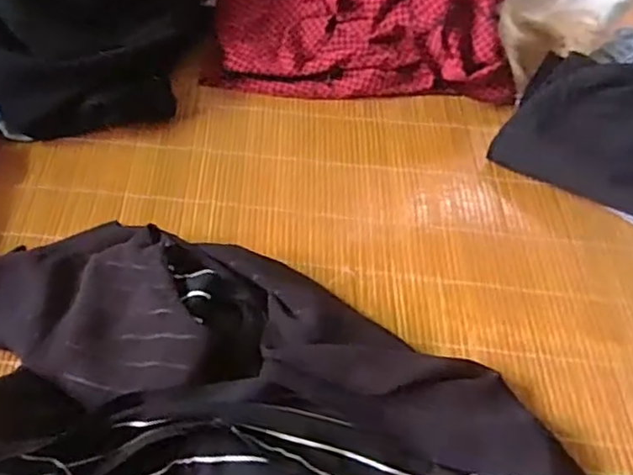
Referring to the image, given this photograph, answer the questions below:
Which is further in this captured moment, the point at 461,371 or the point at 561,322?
the point at 561,322

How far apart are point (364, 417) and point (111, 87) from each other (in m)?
0.398

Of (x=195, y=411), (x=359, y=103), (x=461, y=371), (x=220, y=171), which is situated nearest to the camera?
(x=195, y=411)

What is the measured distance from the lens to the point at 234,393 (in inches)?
16.86

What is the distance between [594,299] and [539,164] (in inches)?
4.77

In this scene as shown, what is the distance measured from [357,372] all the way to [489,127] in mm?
312

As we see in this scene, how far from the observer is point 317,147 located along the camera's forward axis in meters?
0.629

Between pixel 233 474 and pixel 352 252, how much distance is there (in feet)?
0.708

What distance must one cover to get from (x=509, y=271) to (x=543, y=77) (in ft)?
0.723

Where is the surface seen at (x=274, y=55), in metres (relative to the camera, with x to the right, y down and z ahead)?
(-0.045, -0.191, 0.666)

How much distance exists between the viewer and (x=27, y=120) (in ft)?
1.909

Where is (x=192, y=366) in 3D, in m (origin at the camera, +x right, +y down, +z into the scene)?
(-0.083, 0.084, 0.428)

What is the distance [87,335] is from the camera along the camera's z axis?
0.444 m

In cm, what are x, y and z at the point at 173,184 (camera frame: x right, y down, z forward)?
(-13.2, -4.9, 58.2)

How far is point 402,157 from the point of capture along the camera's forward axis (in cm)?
62.7

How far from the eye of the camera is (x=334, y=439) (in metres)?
0.438

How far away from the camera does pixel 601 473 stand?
47.3 cm

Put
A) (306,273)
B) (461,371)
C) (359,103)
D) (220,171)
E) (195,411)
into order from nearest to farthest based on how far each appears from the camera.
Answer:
1. (195,411)
2. (461,371)
3. (306,273)
4. (220,171)
5. (359,103)

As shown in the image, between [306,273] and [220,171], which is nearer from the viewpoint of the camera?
[306,273]

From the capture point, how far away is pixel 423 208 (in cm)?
59.0

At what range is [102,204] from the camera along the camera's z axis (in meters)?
0.562

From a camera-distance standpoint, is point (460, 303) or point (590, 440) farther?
point (460, 303)

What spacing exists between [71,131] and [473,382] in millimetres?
420
